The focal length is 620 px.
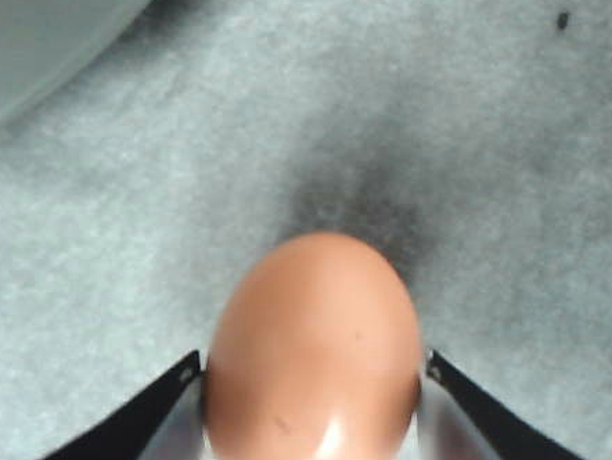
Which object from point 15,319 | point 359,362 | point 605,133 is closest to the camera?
point 359,362

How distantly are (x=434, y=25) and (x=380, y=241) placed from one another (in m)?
0.049

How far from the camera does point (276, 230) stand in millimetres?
147

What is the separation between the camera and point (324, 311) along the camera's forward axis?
0.110 metres

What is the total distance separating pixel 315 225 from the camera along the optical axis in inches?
5.74

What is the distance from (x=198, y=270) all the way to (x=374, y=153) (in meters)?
0.050

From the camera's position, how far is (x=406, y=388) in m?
0.113

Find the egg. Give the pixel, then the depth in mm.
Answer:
(312, 380), 105 mm

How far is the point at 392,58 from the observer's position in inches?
5.48

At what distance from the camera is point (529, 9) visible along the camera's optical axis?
135 millimetres

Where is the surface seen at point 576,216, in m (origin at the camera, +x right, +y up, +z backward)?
(0.060, 0.003, -0.139)

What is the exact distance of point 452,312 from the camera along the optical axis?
0.145m

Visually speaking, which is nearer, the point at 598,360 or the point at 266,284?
the point at 266,284

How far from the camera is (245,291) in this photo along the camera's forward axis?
0.390 ft

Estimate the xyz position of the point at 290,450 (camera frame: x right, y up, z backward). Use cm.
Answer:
(-0.3, -3.7, -10.4)

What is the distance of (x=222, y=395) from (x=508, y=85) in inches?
3.51
